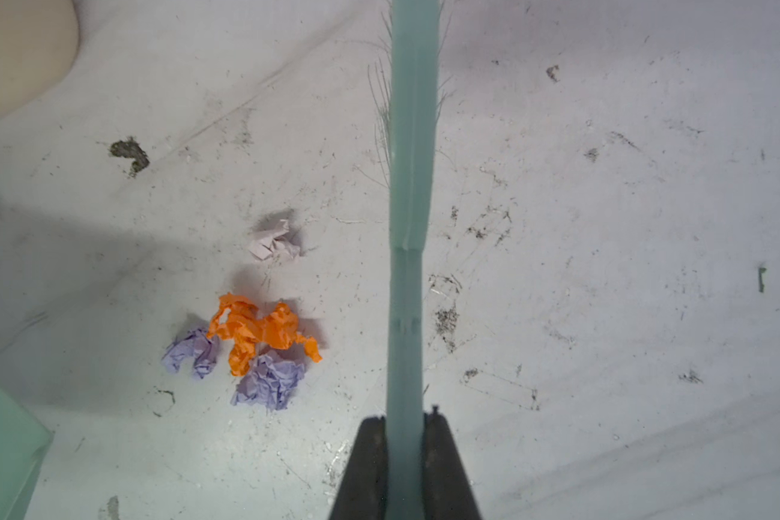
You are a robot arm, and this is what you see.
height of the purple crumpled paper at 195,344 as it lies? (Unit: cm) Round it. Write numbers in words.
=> two centimetres
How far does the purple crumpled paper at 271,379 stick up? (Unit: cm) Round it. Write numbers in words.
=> two centimetres
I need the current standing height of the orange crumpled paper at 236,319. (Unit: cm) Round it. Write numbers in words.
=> three centimetres
